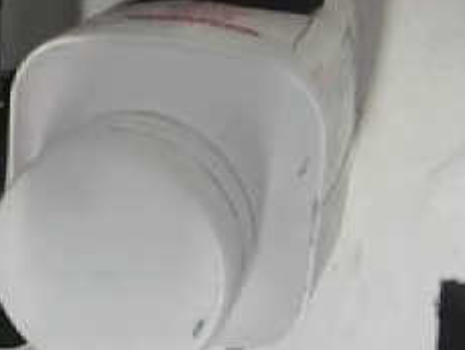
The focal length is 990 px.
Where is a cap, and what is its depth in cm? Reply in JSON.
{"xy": [118, 245], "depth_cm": 15.6}
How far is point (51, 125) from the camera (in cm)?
18.2
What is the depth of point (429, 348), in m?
0.274
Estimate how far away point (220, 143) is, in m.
0.168
